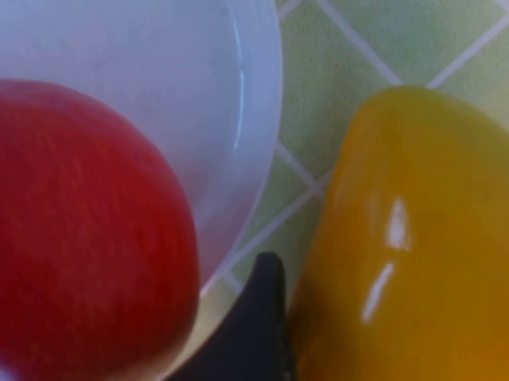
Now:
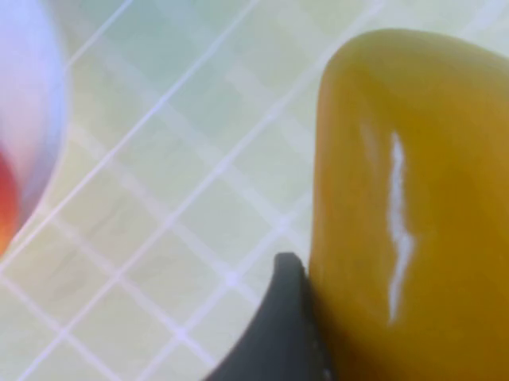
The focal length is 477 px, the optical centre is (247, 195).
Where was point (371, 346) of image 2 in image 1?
moved
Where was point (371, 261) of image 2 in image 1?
moved
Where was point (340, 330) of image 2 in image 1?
moved
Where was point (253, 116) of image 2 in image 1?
out of view
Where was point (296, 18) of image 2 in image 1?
out of view
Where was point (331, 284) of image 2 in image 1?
moved
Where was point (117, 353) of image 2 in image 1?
out of view
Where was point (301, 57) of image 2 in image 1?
out of view
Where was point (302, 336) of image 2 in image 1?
on the gripper
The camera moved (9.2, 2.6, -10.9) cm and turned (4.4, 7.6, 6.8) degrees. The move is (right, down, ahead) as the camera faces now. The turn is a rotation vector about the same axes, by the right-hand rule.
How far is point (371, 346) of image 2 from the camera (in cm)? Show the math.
Same point in image 1: it moved, so can't triangulate
Estimated depth ≈ 8.8 cm
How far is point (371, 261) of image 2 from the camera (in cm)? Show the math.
Same point in image 1: it moved, so can't triangulate
Estimated depth ≈ 9.0 cm
